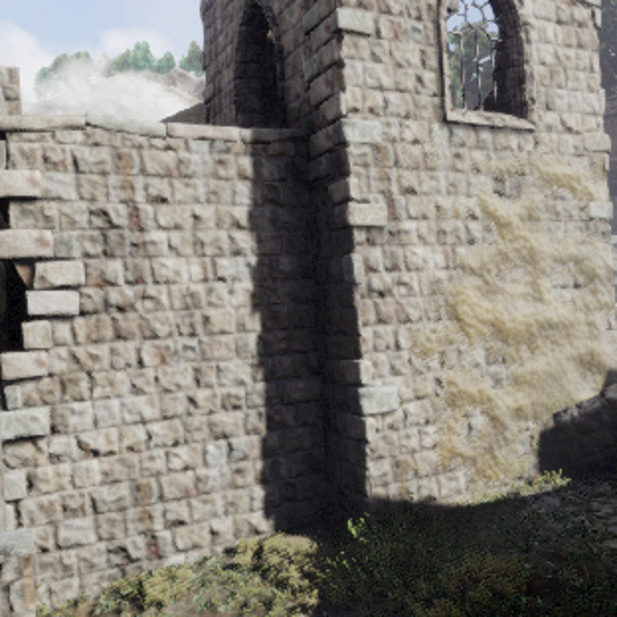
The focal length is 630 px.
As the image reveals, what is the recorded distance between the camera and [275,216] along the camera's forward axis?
10613 mm

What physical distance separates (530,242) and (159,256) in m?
6.61

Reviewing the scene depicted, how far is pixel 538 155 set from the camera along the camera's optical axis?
1181 centimetres

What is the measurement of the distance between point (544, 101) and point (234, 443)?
27.4ft

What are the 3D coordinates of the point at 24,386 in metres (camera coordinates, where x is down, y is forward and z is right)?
(1.09, 8.63, -3.98)

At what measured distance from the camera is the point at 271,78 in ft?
50.8

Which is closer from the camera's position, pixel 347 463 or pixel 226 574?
pixel 226 574

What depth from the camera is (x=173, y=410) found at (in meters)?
9.65

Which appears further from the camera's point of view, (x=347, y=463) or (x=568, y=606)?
(x=347, y=463)

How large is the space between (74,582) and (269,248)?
5.85m

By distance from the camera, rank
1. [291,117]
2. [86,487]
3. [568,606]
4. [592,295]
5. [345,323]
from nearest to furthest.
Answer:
1. [568,606]
2. [86,487]
3. [345,323]
4. [291,117]
5. [592,295]

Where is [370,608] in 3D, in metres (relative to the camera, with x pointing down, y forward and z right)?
(3.84, 8.18, 0.78)

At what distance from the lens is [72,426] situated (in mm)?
8922

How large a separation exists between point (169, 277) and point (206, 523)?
12.7 feet

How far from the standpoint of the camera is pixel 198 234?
32.6 feet

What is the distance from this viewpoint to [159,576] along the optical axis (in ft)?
29.8

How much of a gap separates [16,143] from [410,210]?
603cm

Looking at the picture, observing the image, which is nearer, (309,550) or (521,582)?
(521,582)

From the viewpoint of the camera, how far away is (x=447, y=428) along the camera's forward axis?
10.6 m

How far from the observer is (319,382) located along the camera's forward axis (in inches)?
428

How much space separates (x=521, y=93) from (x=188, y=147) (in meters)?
6.17

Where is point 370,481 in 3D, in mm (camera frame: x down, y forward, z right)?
(2661, 9814, 932)

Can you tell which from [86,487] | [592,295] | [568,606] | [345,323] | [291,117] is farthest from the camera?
[592,295]
